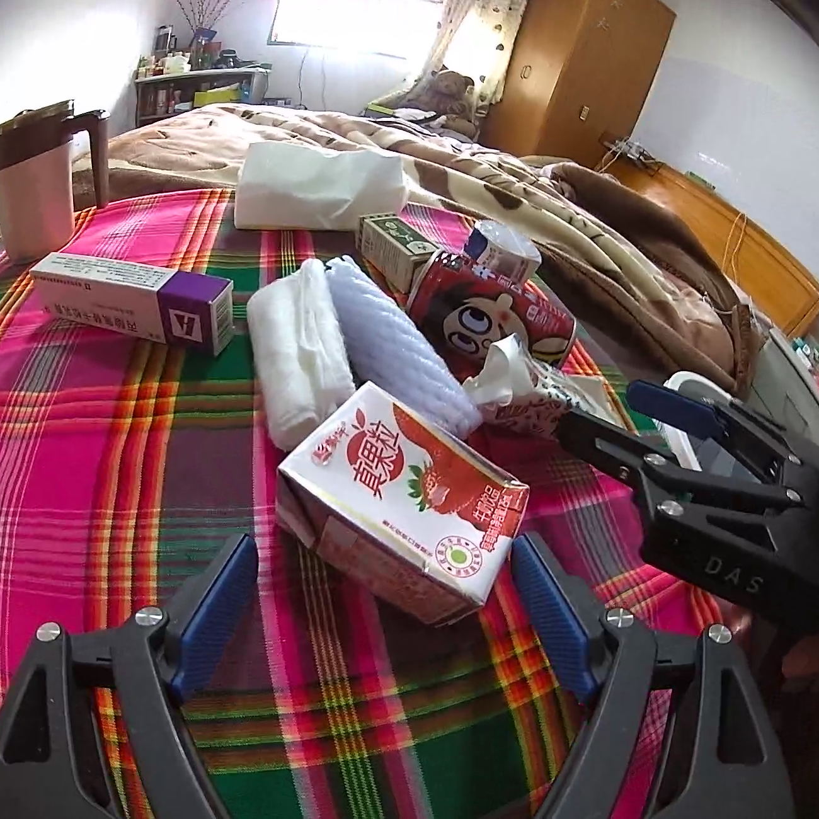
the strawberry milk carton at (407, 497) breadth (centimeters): 7.0
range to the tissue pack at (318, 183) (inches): 9.6
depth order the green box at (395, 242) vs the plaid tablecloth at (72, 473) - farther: green box
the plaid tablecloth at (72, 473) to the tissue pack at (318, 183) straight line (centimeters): 25.1
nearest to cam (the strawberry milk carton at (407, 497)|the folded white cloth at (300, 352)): strawberry milk carton
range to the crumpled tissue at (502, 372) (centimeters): 14.7
